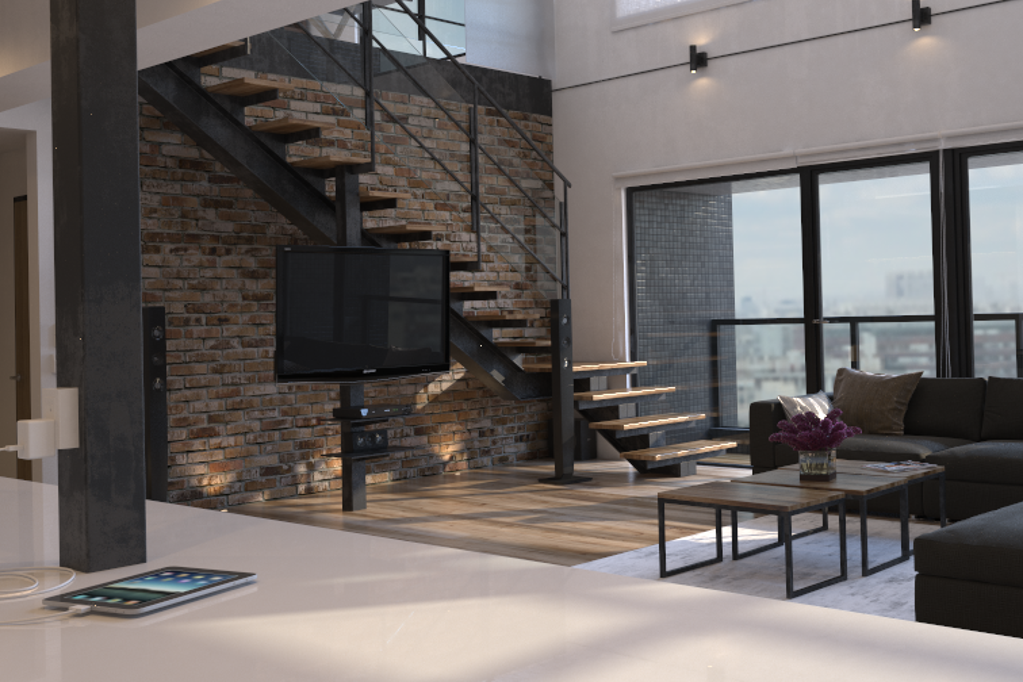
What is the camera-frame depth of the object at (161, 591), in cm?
174.7
